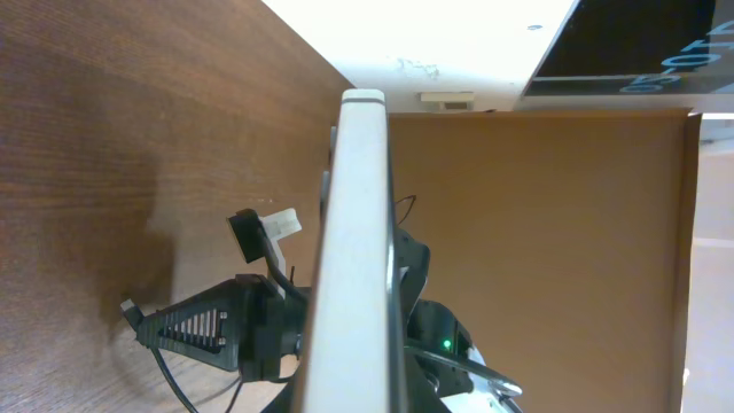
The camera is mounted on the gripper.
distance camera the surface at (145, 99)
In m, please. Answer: 0.304 m, roughly.
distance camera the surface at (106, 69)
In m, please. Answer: 0.270 m, roughly.
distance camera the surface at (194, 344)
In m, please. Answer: 0.290 m, roughly.
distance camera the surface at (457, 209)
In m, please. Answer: 1.058 m, roughly.
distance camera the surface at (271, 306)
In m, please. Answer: 0.287 m, roughly.
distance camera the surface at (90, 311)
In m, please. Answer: 0.268 m, roughly.
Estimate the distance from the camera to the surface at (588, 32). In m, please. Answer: Close to 0.709 m.
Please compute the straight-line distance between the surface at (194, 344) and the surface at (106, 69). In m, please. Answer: They're about 0.217 m apart.
